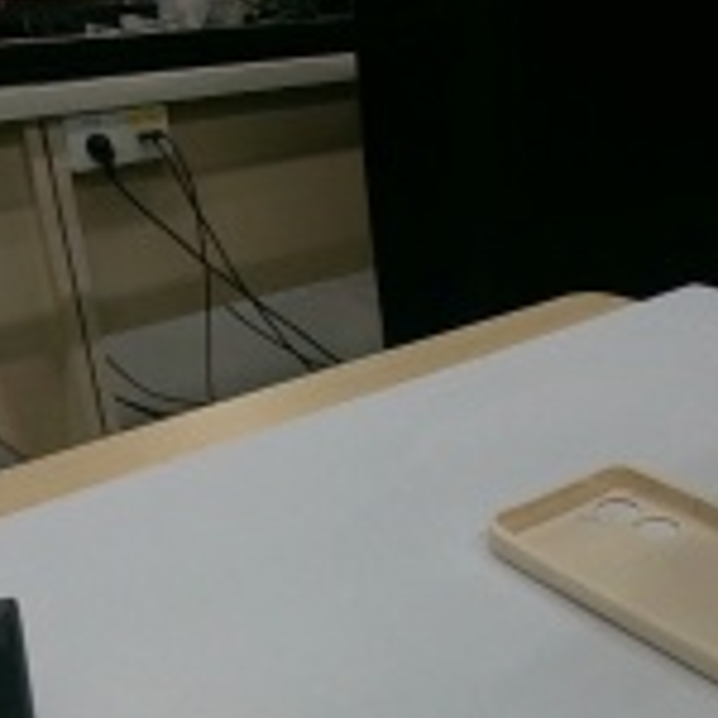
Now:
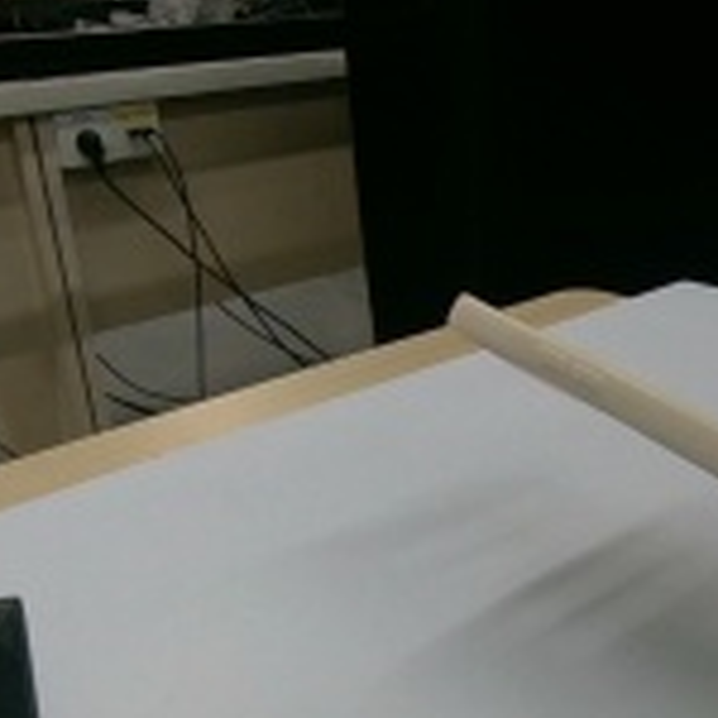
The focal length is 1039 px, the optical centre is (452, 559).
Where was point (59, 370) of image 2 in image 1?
[69, 374]
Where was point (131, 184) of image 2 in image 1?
[141, 187]
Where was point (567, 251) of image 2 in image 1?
[575, 254]
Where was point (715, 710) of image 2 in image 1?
out of view
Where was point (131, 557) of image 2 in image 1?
[140, 561]
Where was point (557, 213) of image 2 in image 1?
[565, 216]
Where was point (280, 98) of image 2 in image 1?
[288, 102]
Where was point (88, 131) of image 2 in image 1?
[97, 135]
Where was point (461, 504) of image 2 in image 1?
[470, 509]
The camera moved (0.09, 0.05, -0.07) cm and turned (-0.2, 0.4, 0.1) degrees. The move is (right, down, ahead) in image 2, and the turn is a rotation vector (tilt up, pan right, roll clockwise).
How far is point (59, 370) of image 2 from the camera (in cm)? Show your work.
Match in image 1: (69, 374)
Lens distortion: small
Without the rotation = (69, 374) rotated by (0.2, -0.4, -0.1) degrees = (60, 370)
Shift in x = 60 - 59 = 1 px, too small to triangulate
Depth by eye ≈ 165.9 cm
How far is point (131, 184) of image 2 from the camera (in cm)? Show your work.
Match in image 1: (141, 187)
Lens distortion: small
Without the rotation = (141, 187) rotated by (0.2, -0.4, -0.1) degrees = (132, 183)
Shift in x = 132 - 131 = 1 px, too small to triangulate
Depth by eye ≈ 160.3 cm
